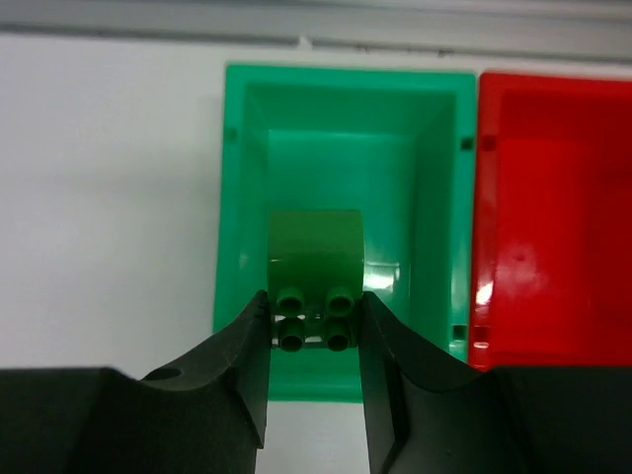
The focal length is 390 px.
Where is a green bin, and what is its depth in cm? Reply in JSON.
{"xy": [373, 142], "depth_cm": 26.0}
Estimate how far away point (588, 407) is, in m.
0.03
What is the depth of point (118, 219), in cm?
26.3
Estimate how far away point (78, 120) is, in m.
0.27
